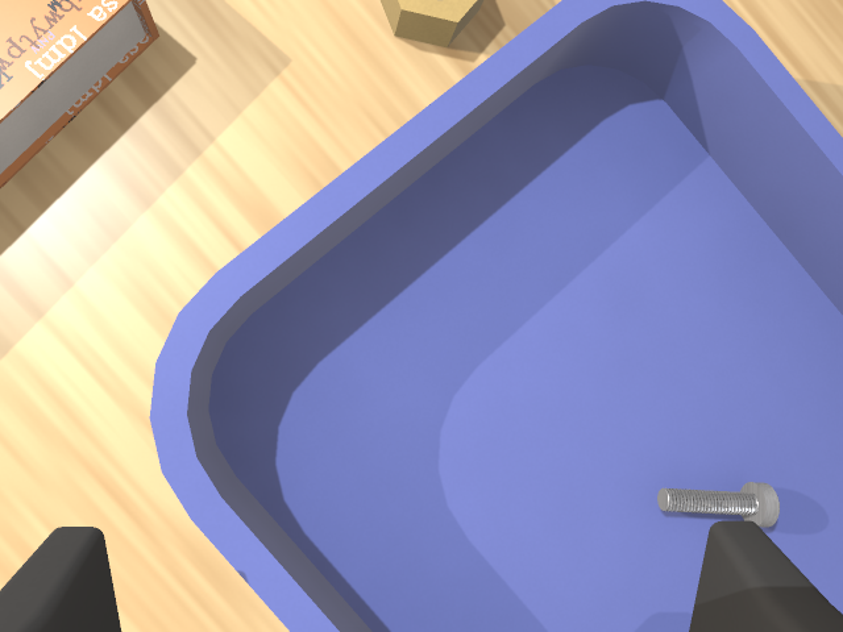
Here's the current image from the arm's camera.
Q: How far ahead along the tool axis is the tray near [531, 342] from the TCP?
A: 8.4 cm from the fingertips.
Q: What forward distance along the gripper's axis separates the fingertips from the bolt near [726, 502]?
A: Roughly 6.4 cm ahead of the tips.
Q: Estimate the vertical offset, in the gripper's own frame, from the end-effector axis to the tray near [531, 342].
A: Approximately 0.3 cm up.
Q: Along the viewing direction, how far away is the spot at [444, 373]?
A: The depth is 17.7 cm.
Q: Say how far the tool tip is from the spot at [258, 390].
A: My estimate: 7.9 cm.
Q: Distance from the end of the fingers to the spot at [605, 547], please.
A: Close to 9.3 cm.
